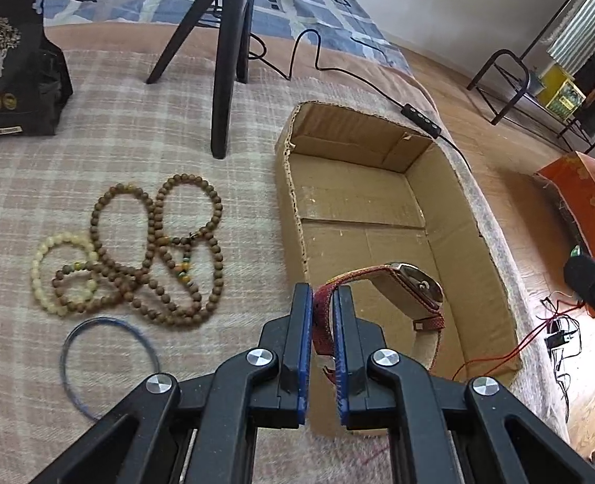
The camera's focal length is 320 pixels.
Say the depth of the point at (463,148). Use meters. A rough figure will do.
1.17 meters
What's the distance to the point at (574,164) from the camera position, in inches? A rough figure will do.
43 inches
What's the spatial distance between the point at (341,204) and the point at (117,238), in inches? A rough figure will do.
8 inches
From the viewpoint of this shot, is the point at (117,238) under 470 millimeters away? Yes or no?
yes
